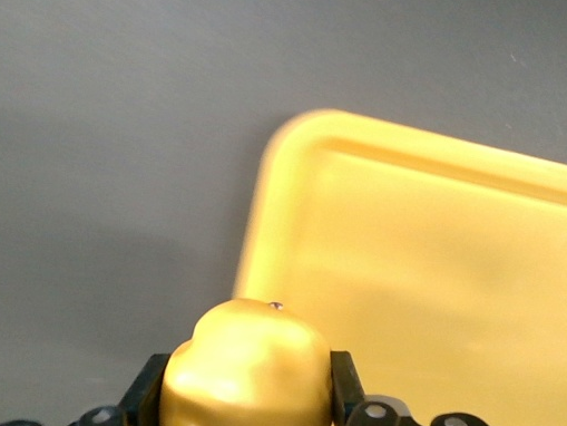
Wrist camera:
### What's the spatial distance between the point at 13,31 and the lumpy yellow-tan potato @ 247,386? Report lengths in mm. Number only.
257

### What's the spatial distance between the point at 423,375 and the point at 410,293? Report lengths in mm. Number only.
63

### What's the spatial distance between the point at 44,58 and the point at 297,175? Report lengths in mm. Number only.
170

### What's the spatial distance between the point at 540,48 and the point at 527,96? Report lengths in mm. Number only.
27

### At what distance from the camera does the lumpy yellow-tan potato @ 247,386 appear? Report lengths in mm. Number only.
124

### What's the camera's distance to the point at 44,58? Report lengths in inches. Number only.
10.3

